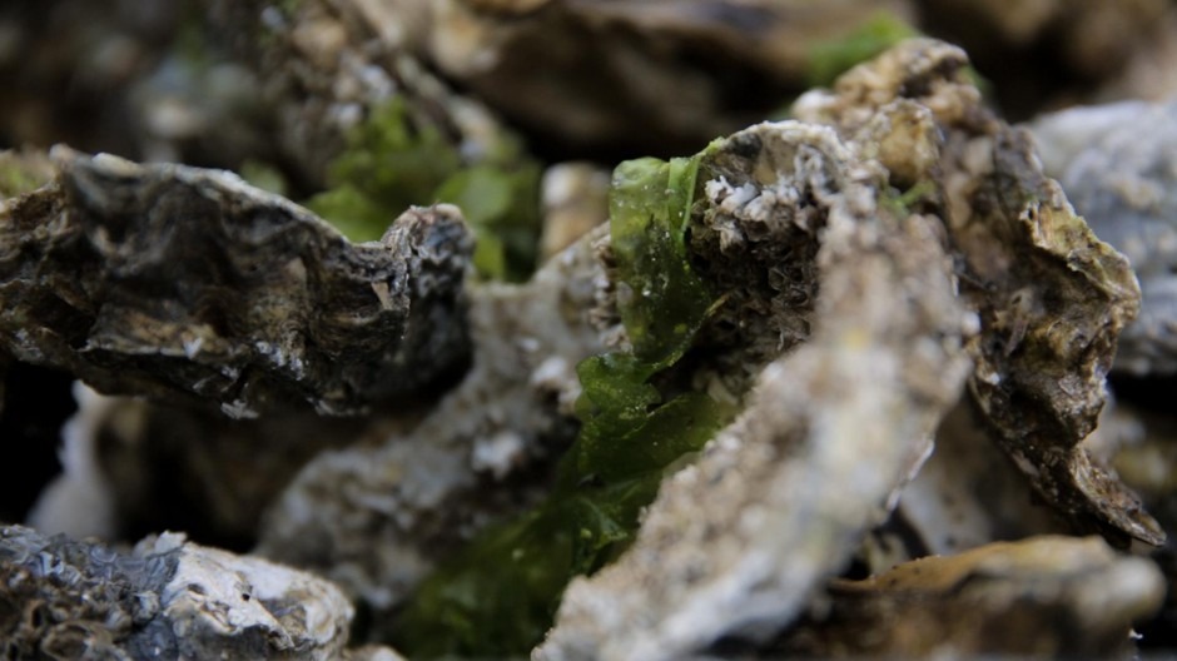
Does the broken shell fragment at pixel [1008, 273] or the sea lettuce at pixel [435, 177] sit farther from the camera?
Answer:
the sea lettuce
I'm trying to figure out if the spot at [1019, 45] or the spot at [501, 382] is closer to the camera. Which?
Answer:
the spot at [501, 382]
How far apart are the broken shell fragment at pixel [1008, 273] and the sea lettuce at pixel [435, 177] in real space, point to point?
Answer:
9.5 cm
Determine the distance from the spot at [501, 382] to the spot at [144, 234].
Answer:
6.6 cm
distance camera the spot at [144, 234]
Answer:
17.3 cm
